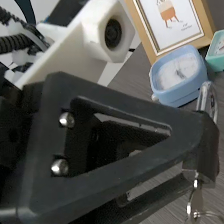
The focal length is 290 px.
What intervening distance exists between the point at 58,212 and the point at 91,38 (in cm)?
10.7

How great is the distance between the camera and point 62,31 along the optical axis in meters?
0.20

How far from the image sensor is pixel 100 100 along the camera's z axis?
145mm

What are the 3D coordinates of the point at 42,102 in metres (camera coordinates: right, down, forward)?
(-0.029, -0.003, 0.148)

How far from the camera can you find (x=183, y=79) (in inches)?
17.91

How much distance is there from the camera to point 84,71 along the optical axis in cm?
20.8

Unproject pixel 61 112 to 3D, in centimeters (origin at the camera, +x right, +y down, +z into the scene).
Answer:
(-2.1, 0.1, 14.5)

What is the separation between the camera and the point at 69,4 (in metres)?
0.21

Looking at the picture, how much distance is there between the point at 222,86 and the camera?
43.3 centimetres

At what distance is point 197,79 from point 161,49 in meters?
0.15

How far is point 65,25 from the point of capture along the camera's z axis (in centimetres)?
20.0

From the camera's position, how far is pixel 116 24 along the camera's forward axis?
0.21 metres

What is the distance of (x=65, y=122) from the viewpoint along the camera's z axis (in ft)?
0.47

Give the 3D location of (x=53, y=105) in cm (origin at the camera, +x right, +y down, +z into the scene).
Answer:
(-2.4, -0.2, 14.6)

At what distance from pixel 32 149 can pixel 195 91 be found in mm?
348
